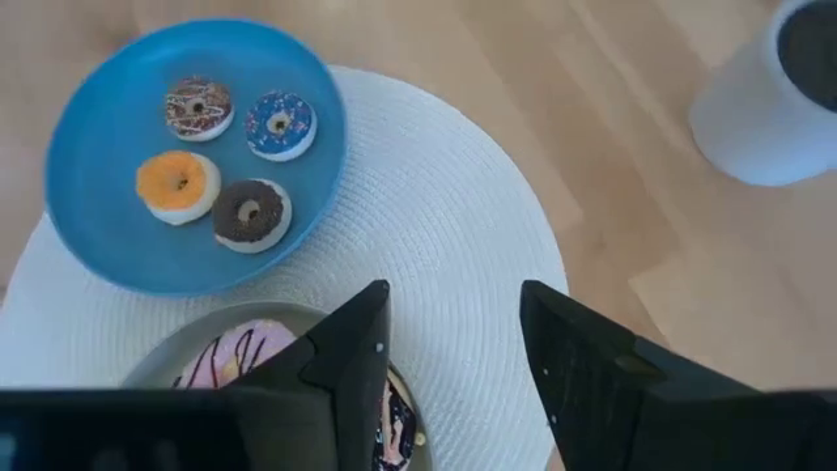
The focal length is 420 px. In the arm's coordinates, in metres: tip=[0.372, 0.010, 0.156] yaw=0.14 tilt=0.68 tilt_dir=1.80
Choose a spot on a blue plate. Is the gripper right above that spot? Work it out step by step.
Blue plate: pixel (90, 196)
Where the gripper would land: (455, 347)
Gap right in the image ~ -0.251 m
Gap up in the image ~ 0.099 m
Image right, in the arm's axes = (cos(yaw), sin(yaw)) = (cos(0.14), sin(0.14)) = (0.990, 0.140)
Image up, in the arm's axes = (-sin(yaw), cos(yaw)) = (-0.140, 0.990)
Move = gap right * image right + gap up * image up = -0.251 * (0.990, 0.140) + 0.099 * (-0.140, 0.990) = (-0.262, 0.063) m
New position = tip + move = (0.372, 0.010) + (-0.262, 0.063) = (0.110, 0.073) m
Distance to move = sqrt((-0.262)**2 + 0.063**2) = 0.269 m
Lined up (within 0.02 m)? 0.269 >= 0.02, so no
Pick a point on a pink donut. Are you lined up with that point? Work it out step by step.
Pink donut: pixel (249, 353)
Where the gripper would land: (455, 347)
Gap right in the image ~ -0.109 m
Gap up in the image ~ -0.007 m
Image right, in the arm's axes = (cos(yaw), sin(yaw)) = (cos(0.14), sin(0.14)) = (0.990, 0.140)
Image up, in the arm's axes = (-sin(yaw), cos(yaw)) = (-0.140, 0.990)
Move = gap right * image right + gap up * image up = -0.109 * (0.990, 0.140) + (-0.007) * (-0.140, 0.990) = (-0.107, -0.022) m
New position = tip + move = (0.372, 0.010) + (-0.107, -0.022) = (0.265, -0.012) m
Distance to move = sqrt((-0.107)**2 + (-0.022)**2) = 0.109 m
Lined up (within 0.02 m)? 0.109 >= 0.02, so no
